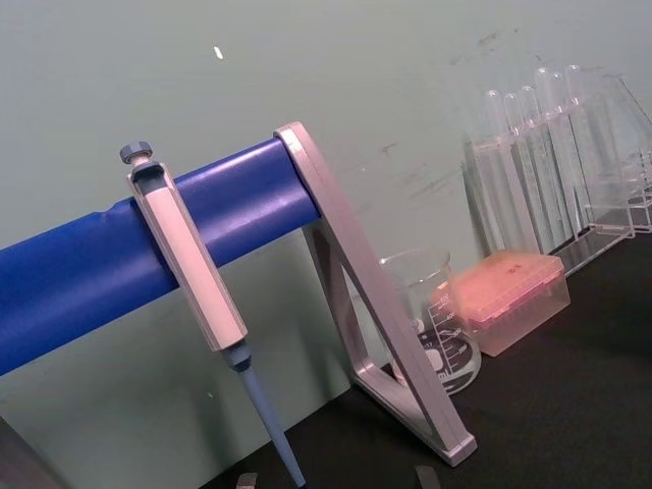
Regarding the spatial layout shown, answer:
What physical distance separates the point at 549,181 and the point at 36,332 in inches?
24.94

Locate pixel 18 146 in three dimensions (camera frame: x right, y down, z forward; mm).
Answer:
(-276, -82, 355)

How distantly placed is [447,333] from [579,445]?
0.145 metres

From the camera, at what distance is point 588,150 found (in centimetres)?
61.2

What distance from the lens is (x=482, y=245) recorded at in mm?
591

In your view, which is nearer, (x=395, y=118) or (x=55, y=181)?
(x=55, y=181)

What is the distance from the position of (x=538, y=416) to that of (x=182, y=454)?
0.360m

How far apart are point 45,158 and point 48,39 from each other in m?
0.104

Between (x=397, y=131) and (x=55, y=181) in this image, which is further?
(x=397, y=131)

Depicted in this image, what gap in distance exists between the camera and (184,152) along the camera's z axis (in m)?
0.415

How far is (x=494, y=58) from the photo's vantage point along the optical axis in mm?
567

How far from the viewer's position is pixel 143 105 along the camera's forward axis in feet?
1.286

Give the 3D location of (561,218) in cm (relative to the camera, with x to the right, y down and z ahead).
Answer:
(35.7, -3.0, 60.8)

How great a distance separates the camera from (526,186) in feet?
1.914

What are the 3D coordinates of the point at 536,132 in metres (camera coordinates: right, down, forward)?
(0.302, -0.153, 0.578)

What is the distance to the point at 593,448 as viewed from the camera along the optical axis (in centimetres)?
32.3

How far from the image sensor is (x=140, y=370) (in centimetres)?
38.8

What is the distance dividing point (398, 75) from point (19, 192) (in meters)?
0.427

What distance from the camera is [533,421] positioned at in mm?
362

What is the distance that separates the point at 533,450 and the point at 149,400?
1.179 feet
